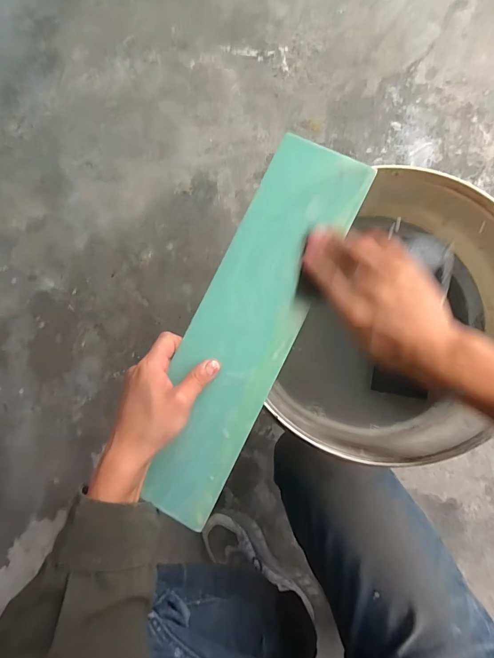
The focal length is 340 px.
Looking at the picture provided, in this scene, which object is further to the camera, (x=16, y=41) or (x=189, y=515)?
(x=16, y=41)

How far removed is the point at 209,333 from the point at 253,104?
65.2cm

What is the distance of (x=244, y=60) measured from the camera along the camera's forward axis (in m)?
0.757

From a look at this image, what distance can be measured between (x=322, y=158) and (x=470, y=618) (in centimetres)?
49.9

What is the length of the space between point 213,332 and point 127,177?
621mm

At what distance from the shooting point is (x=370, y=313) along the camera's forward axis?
0.291m

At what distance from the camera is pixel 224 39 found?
2.521ft

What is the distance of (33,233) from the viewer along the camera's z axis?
811mm

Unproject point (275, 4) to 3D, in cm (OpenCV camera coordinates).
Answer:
(6.3, -72.8, 75.5)

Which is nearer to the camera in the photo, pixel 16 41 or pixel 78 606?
pixel 78 606

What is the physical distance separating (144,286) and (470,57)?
835 mm

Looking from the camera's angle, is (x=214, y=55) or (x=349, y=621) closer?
(x=349, y=621)

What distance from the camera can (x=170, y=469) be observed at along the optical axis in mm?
333

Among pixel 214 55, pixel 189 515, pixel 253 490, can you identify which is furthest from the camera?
pixel 214 55

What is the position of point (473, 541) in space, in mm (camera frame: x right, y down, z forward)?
(413, 388, 614)

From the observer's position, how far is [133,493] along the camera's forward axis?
0.291 m

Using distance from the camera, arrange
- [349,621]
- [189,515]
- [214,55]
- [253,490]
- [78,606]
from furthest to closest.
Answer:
[214,55] → [253,490] → [349,621] → [189,515] → [78,606]

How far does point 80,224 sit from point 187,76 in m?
0.423

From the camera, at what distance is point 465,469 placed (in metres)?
0.625

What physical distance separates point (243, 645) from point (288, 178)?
0.570m

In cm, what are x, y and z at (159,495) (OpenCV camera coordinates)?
(-8.5, 16.2, 32.8)

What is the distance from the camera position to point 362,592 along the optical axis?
366 millimetres

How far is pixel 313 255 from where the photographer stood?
1.120ft
